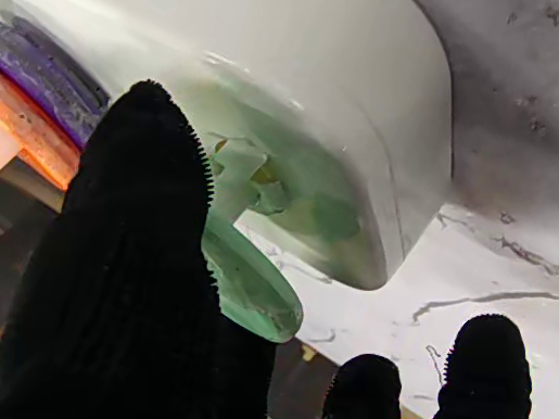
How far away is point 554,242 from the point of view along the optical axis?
143mm

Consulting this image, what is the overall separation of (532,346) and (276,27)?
0.501ft

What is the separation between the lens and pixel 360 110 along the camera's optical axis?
0.103 meters

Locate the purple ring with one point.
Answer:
(34, 66)

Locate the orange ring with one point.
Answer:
[7,114]

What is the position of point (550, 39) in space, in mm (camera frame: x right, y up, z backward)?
(46, 28, -98)

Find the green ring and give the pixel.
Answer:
[250,279]

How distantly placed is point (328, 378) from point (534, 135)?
2.181 feet

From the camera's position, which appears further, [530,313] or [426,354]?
[426,354]

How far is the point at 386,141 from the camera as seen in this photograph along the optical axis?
10.7cm

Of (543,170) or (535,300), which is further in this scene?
(535,300)

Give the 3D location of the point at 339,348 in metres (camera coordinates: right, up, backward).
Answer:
(0.045, -0.104, -0.438)

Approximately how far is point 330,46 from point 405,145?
2.4 centimetres

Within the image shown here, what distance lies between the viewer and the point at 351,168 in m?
0.104

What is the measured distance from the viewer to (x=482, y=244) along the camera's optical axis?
0.168 metres

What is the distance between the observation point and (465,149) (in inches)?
5.41

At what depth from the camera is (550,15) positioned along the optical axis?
0.308 ft

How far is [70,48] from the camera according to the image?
150 mm

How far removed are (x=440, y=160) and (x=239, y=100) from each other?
0.047 m

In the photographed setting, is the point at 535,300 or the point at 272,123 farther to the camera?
the point at 535,300
